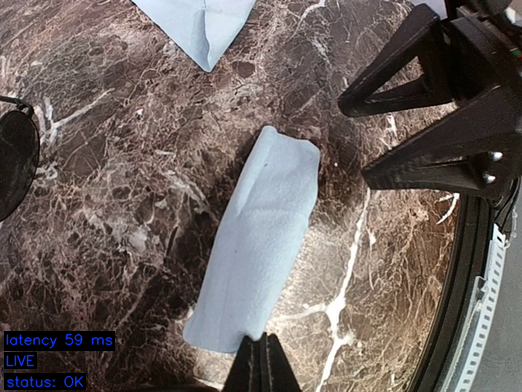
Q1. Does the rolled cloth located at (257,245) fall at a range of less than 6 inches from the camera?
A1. Yes

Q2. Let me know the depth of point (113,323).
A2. The z-distance from the camera to point (113,323) is 5.3 inches.

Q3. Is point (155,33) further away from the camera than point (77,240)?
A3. Yes

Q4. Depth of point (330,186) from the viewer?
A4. In camera coordinates, point (330,186) has a depth of 7.4 inches.

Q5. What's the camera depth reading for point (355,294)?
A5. Seen from the camera, point (355,294) lies at a depth of 7.1 inches.

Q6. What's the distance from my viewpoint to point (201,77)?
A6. Point (201,77) appears at a camera distance of 6.9 inches.

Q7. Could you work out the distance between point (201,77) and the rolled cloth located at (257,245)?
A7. The vector from point (201,77) to the rolled cloth located at (257,245) has a length of 4.8 inches.

